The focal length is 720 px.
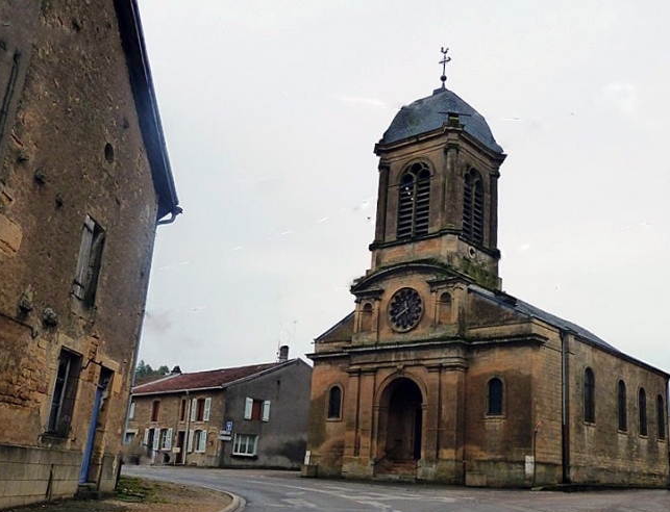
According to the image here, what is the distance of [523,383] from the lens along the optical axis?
27.6m

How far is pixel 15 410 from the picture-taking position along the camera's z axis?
1092 centimetres

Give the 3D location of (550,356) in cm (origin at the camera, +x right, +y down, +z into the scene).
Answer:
(859, 401, 2849)

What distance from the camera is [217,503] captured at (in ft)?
48.1

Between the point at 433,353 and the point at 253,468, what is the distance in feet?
50.8

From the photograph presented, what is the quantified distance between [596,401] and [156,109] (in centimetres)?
2378

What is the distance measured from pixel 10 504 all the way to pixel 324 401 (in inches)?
946

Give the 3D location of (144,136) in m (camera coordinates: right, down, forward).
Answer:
(-4.26, -2.66, 16.08)

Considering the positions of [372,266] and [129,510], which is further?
[372,266]

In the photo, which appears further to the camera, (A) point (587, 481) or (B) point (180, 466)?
(B) point (180, 466)

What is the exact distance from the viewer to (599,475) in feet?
98.9

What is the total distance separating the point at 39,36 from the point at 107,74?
2827 mm

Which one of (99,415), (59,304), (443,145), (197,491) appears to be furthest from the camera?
(443,145)

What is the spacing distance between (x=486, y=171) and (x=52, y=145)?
2687 centimetres

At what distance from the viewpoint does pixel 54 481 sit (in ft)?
40.4

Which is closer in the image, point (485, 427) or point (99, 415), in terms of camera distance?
point (99, 415)

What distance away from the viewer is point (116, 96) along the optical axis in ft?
46.7

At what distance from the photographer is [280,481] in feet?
83.4

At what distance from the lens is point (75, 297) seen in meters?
12.9

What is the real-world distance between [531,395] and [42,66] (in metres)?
21.7

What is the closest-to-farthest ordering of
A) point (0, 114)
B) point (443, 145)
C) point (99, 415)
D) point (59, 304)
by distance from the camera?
1. point (0, 114)
2. point (59, 304)
3. point (99, 415)
4. point (443, 145)

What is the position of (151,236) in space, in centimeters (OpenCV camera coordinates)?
(-438, -46, 1722)

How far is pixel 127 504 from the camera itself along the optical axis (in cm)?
1339
